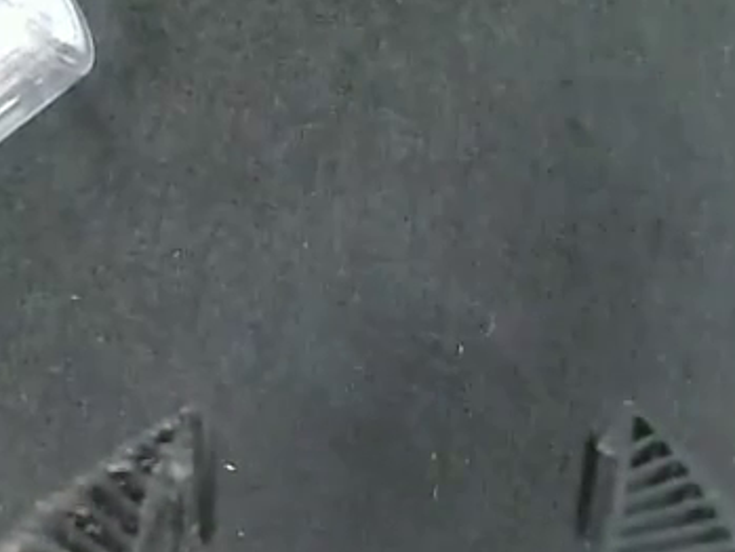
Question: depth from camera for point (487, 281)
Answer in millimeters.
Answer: 222 mm

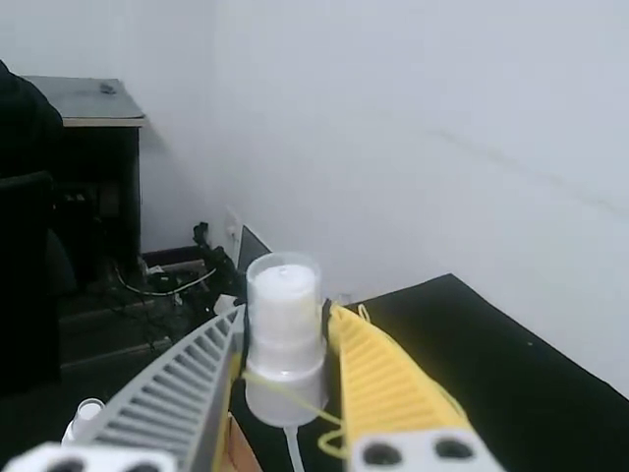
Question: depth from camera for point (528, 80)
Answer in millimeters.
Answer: 595 mm

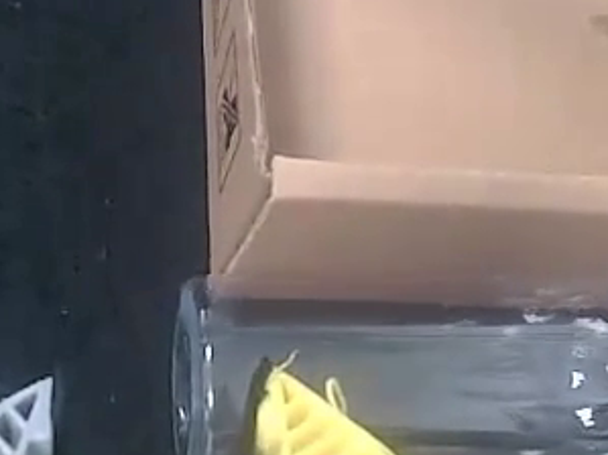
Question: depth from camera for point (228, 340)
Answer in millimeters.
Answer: 166 mm

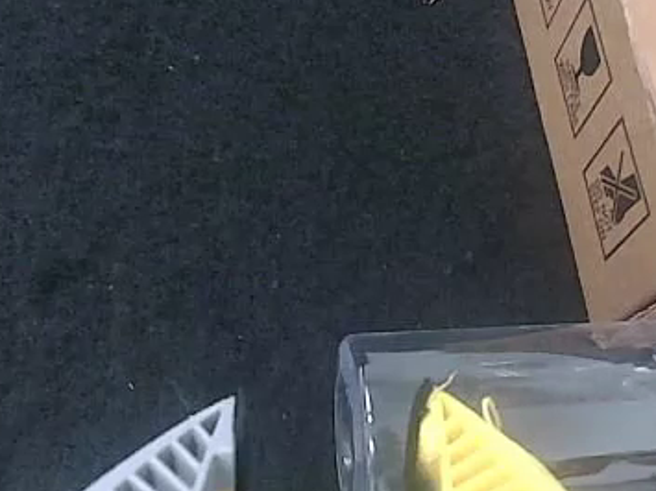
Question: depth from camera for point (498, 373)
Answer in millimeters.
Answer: 155 mm

